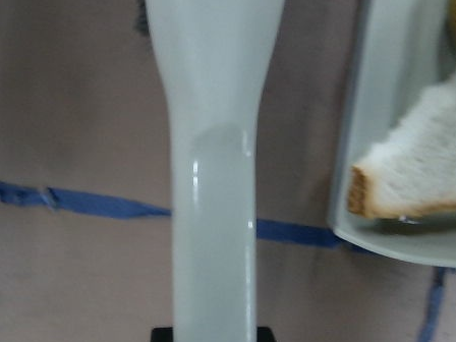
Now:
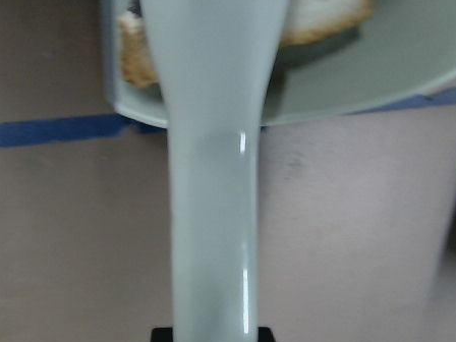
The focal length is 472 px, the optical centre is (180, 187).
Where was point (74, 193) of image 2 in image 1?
[287, 288]
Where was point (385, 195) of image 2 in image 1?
out of view
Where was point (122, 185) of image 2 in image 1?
[325, 291]
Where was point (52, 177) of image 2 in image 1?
[275, 269]
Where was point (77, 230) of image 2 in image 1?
[280, 321]
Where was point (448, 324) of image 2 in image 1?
out of view
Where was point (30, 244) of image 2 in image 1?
hidden
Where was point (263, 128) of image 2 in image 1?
[452, 271]
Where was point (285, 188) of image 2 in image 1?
out of view
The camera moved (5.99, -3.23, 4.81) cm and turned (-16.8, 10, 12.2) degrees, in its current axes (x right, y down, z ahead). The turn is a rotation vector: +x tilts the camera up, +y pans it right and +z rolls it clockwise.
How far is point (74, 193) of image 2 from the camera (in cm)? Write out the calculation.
Match in image 1: (287, 288)
Lens distortion: small
Corrected for the turn = (287, 288) rotated by (16.8, -10, -12.2) degrees = (206, 133)
Parallax in x = 206 - 74 = 132 px
Pixels from centre = 206 - 180 = 26 px
Depth = (focal length × move right - pixels from centre × move ahead) / parallax = (472 × 5.99 - 26 × 4.81) / 132 = (2827.28 - 125.06) / 132 = 2702.22 / 132 = 20.5 cm
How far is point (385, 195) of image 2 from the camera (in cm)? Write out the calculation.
Match in image 1: out of view, so can't triangulate
Depth by eye ≈ 28.6 cm
